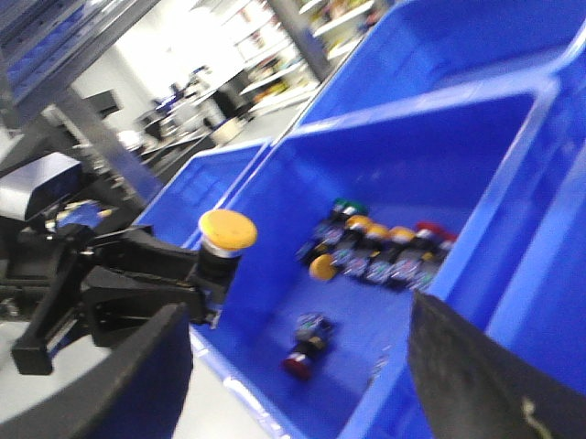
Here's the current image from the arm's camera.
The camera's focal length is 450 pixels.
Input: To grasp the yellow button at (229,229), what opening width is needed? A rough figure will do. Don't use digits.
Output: Four centimetres
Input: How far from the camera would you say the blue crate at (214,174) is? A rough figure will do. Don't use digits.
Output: One hundred six centimetres
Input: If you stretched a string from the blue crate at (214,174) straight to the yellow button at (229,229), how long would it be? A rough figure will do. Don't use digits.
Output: Seventy-nine centimetres
